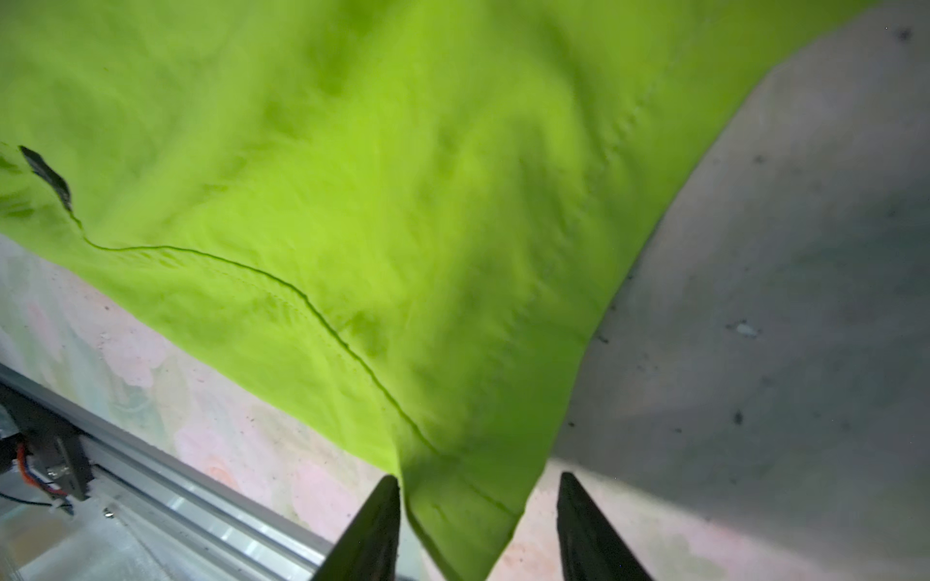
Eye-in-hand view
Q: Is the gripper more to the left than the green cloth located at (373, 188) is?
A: No
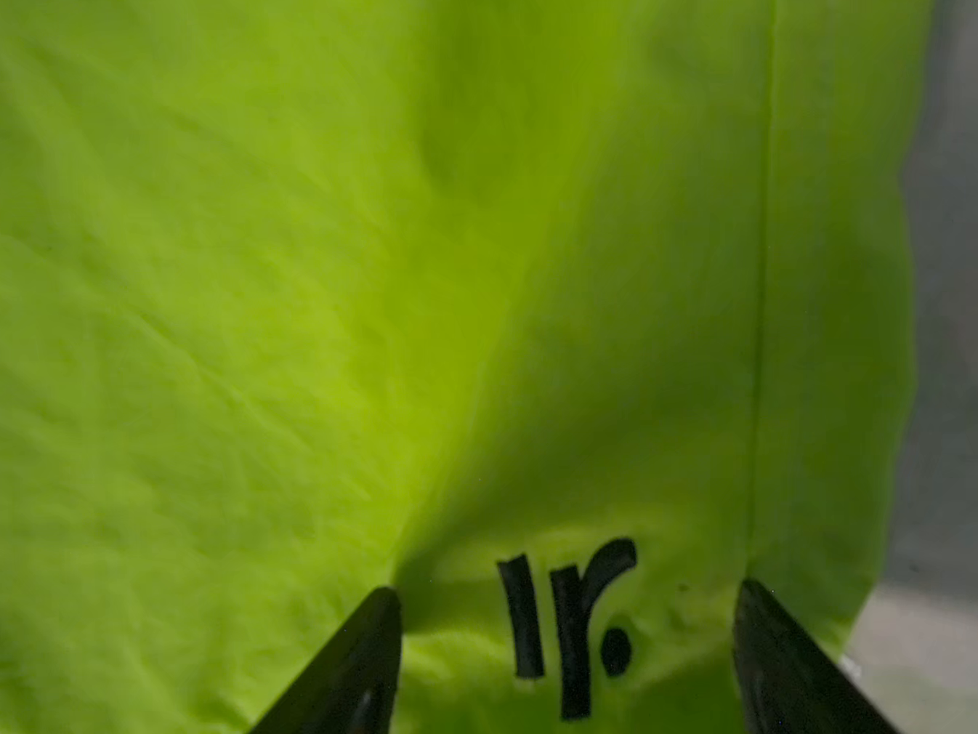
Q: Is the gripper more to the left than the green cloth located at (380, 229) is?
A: No
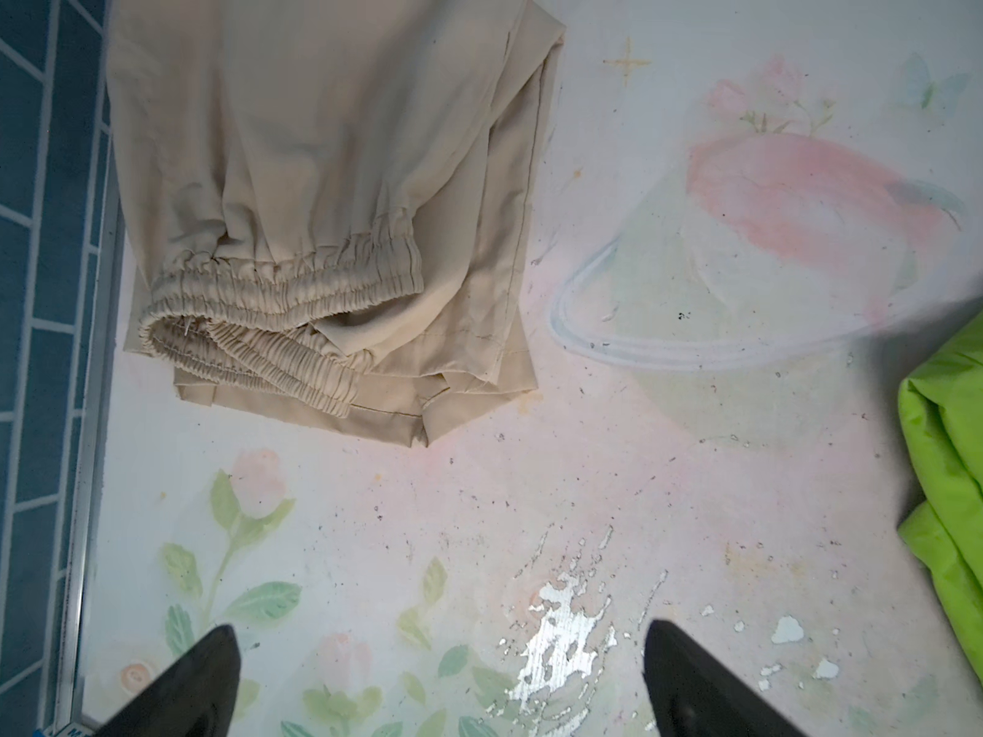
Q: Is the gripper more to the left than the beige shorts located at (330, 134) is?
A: No
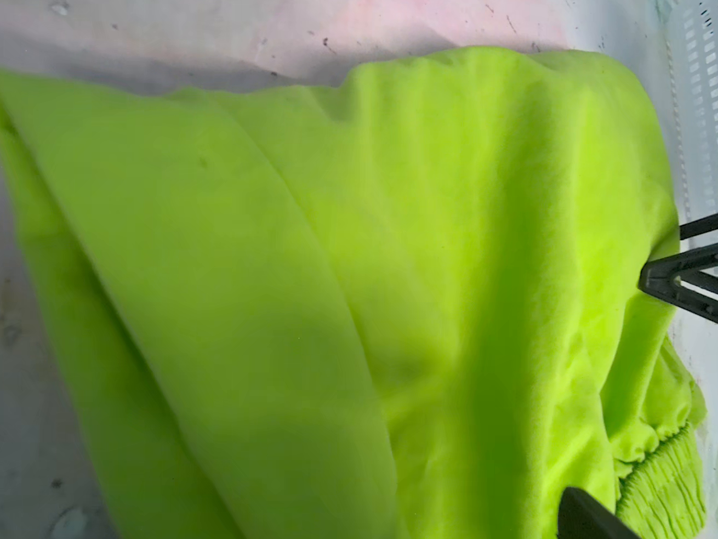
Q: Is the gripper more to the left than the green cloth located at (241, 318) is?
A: No
